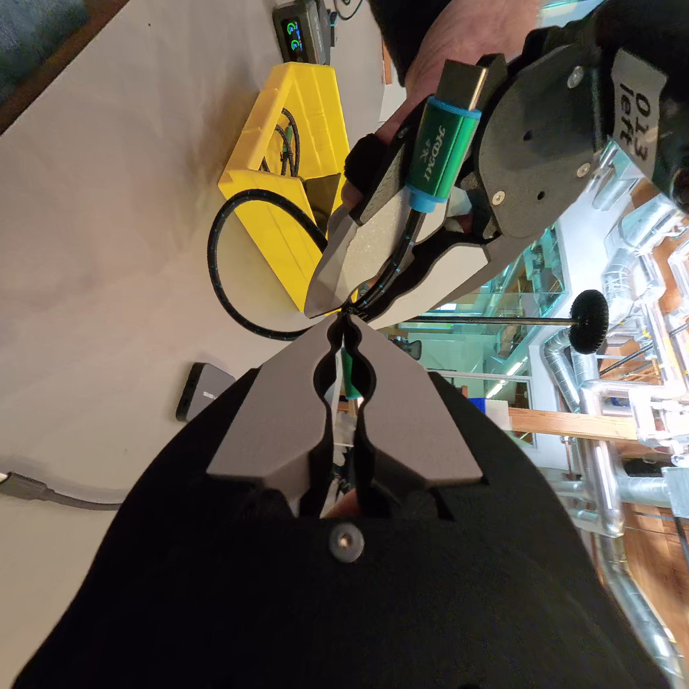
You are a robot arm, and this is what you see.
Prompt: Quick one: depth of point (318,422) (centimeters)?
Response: about 7.7 cm

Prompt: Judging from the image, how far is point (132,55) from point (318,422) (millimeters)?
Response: about 324 mm

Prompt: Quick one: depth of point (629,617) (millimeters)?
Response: about 2389 mm

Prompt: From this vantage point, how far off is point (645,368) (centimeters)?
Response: about 305.9 cm

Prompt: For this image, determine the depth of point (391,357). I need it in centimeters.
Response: about 10.2 cm

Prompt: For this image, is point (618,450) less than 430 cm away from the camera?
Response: yes

